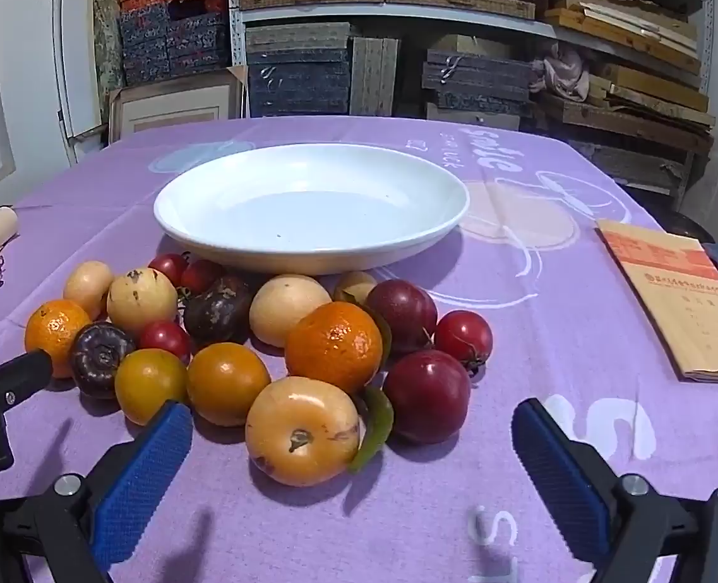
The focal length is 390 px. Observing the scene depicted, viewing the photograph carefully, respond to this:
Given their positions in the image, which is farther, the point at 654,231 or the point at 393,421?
the point at 654,231

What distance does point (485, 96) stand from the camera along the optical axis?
1.245m

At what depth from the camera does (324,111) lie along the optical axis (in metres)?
1.379

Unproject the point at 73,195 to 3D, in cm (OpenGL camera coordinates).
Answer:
(-40.5, 13.8, -43.0)

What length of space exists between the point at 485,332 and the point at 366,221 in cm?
16.2

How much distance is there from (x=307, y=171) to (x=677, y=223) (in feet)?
5.154

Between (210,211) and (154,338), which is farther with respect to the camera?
(210,211)

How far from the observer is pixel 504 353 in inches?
8.36

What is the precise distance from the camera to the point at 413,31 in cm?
125.0

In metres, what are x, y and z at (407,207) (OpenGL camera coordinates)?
(0.044, 0.077, -0.346)

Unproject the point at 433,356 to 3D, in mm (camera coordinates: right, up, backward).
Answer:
(32, -27, -161)

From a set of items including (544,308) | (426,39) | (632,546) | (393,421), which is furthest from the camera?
(426,39)

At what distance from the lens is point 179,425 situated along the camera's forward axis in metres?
0.095

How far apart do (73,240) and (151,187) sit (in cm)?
13.8

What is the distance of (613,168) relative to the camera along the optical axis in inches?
47.39

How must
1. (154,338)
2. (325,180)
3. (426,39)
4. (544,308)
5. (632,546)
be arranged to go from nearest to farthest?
(632,546)
(154,338)
(544,308)
(325,180)
(426,39)

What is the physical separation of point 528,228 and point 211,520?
13.50 inches

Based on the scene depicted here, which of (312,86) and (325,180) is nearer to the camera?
(325,180)

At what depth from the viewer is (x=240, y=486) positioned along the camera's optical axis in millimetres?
146

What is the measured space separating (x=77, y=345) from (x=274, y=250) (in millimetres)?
123

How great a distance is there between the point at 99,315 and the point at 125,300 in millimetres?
53

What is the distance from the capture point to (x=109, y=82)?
1.300 meters

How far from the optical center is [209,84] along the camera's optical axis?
1.264 metres
